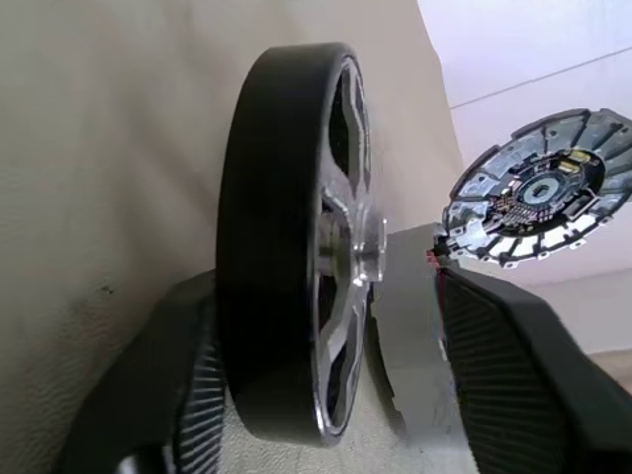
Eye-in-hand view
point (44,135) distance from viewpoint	7.8 cm
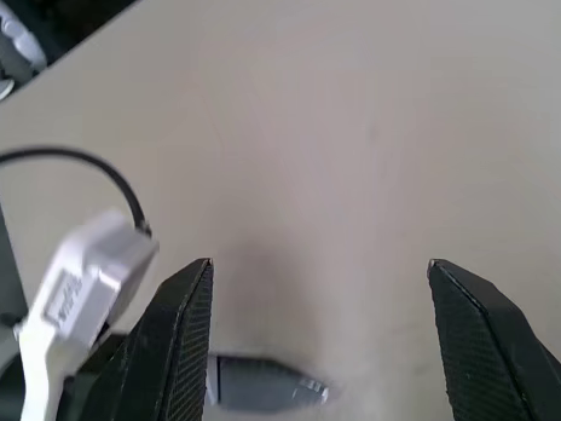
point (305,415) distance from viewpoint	23.5 cm
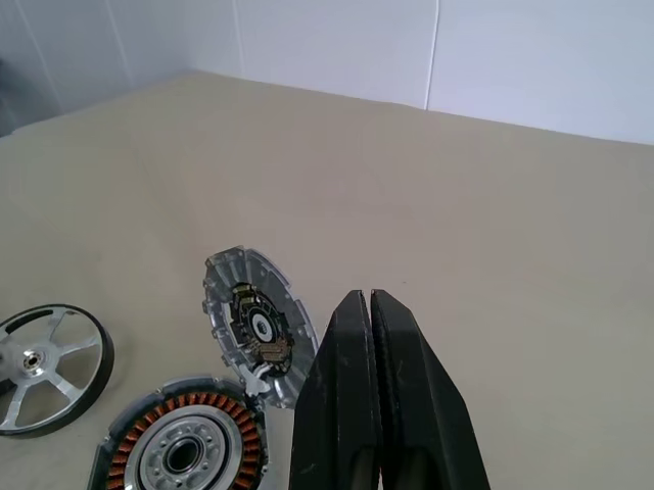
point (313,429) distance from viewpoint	6.3 cm
